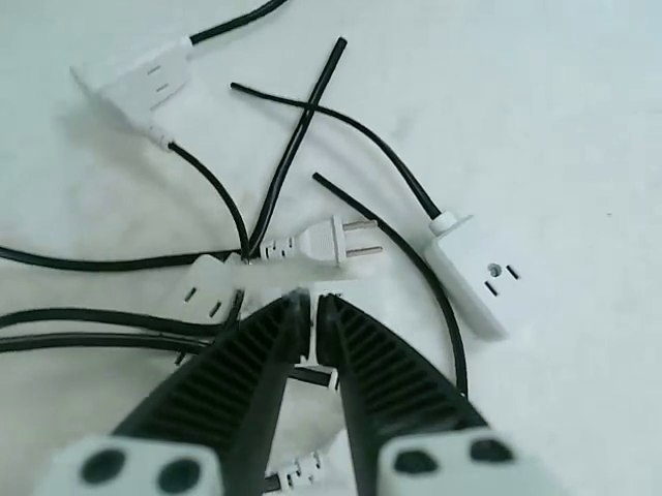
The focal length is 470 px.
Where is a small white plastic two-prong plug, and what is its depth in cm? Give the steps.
Pixel: (321, 243)
Edge pixels: (314, 225), (326, 263)
Size in the image = √((326 − 314)² + (263 − 225)²) = 40 px
Real size ≈ 1.8 cm
Distance = focal length × real size ÷ size in the image = 470 × 1.8 ÷ 40 = 21.1 cm
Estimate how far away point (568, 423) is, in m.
0.19
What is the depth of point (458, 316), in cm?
20.0
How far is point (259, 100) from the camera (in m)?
0.23
